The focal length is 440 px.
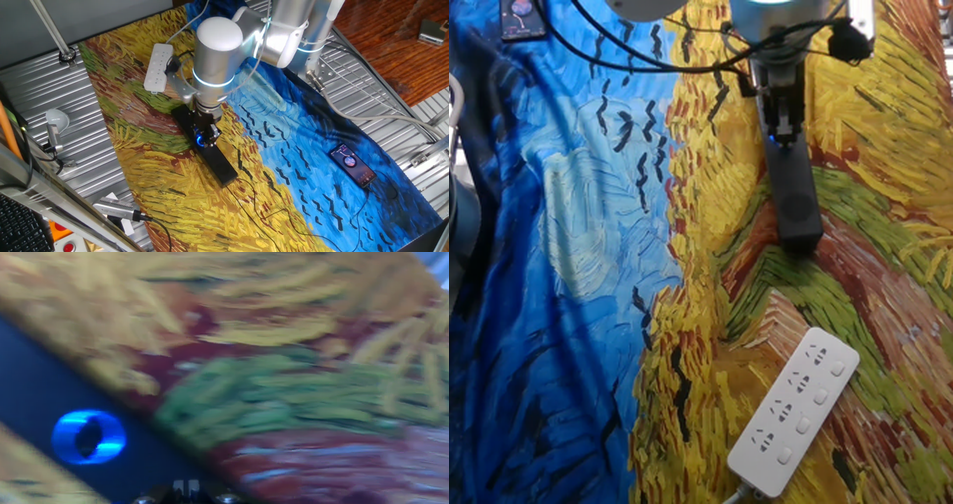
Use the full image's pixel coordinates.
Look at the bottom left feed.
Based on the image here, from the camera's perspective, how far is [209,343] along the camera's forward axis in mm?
349

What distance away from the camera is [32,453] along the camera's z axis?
0.336 m

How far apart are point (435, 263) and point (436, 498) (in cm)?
19.1

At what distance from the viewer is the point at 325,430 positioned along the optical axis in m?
0.364

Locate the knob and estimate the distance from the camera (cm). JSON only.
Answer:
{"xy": [90, 437], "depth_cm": 28.9}

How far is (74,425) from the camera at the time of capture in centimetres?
28.7

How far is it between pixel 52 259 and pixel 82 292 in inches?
1.34

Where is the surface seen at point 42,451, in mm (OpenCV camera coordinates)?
(-119, 48, 286)

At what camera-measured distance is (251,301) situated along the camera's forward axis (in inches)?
13.85

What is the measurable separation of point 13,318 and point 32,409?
3.50 inches

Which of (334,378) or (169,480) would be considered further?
(334,378)

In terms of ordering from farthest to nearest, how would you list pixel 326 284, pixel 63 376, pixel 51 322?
pixel 326 284 → pixel 51 322 → pixel 63 376

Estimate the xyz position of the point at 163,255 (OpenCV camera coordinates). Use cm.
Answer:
(-4.7, -9.6, 34.2)

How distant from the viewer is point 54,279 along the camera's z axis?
13.08 inches

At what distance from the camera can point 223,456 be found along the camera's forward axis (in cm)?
35.5

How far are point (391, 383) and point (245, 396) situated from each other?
119 millimetres

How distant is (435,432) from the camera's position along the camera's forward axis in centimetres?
37.5

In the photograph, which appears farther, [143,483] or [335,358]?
[335,358]

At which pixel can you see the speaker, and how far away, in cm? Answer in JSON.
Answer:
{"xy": [15, 380], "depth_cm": 28.0}
